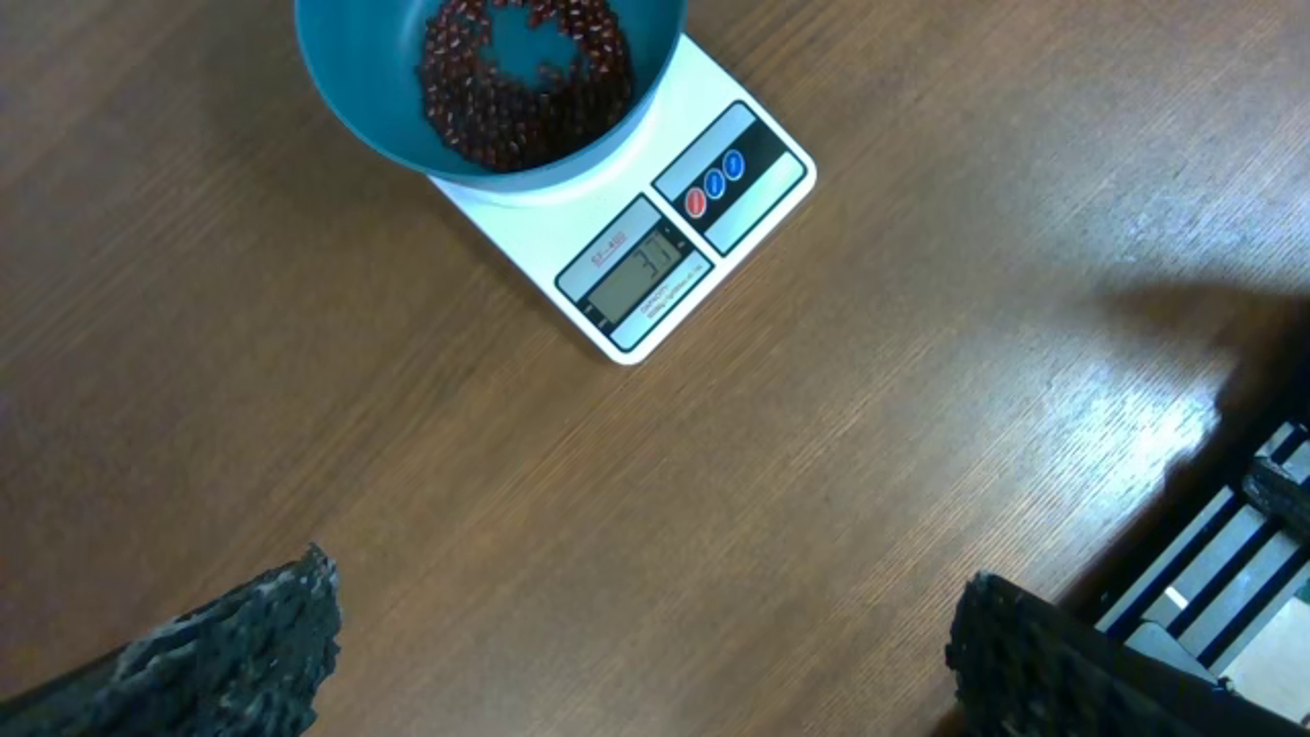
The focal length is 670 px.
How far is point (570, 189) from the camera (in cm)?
34.7
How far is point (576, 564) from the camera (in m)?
0.358
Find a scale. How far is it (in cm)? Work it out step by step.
Location: (625, 238)
Edge pixels: (530, 277), (732, 79)
Size in pixels = sqrt((732 - 530)^2 + (277 - 79)^2) = 283 px
Actual size: about 15.2 cm
Distance from the camera = focal length * actual size / size in pixels = 670 * 15.2 / 283 = 36.0 cm
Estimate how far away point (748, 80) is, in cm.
38.1
